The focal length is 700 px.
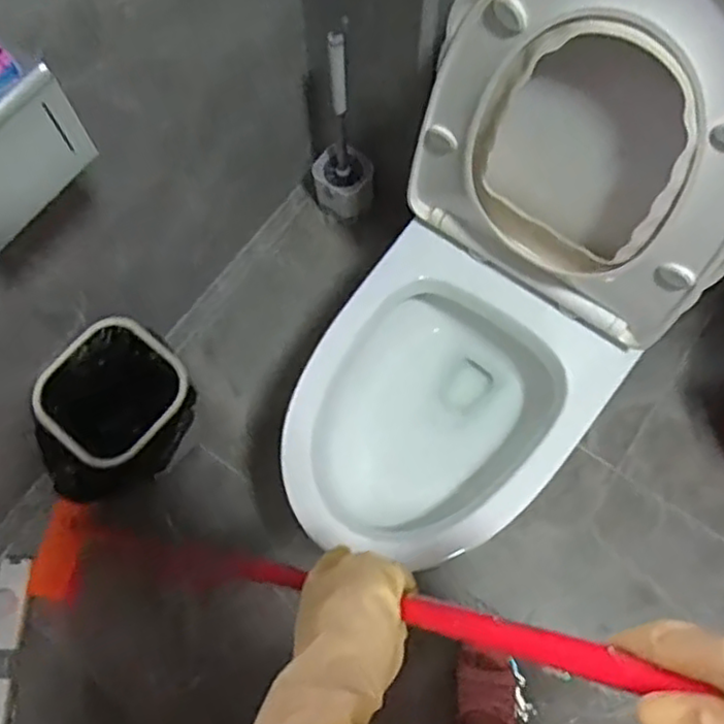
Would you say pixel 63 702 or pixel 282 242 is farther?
pixel 282 242

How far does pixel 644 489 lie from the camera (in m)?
1.256

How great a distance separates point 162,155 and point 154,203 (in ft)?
0.273

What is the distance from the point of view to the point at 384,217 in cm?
143.3

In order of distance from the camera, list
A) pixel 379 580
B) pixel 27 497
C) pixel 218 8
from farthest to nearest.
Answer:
pixel 27 497, pixel 218 8, pixel 379 580

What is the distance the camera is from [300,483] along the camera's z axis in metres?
0.885

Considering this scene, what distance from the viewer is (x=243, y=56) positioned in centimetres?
109.4

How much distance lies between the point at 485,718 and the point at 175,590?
54.4 cm

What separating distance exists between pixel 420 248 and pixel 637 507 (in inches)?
24.65

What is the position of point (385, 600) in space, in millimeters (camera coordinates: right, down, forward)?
(17, 171, 505)

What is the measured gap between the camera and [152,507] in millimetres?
1207

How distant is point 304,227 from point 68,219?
55.4 centimetres

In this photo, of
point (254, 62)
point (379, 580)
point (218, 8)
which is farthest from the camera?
point (254, 62)

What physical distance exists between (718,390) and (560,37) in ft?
3.113

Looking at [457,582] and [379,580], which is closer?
[379,580]

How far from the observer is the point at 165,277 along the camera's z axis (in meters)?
1.256

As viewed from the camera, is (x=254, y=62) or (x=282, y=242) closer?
(x=254, y=62)

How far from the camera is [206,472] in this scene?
4.090 ft

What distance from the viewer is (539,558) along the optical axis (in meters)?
1.209

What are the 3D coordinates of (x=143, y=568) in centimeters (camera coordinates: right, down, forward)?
(-37.0, 35.1, 119.5)

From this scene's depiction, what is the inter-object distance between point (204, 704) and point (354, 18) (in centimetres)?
113.8

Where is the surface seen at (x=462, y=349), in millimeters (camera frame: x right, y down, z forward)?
(165, -21, 1152)

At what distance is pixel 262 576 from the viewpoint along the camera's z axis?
1244 mm
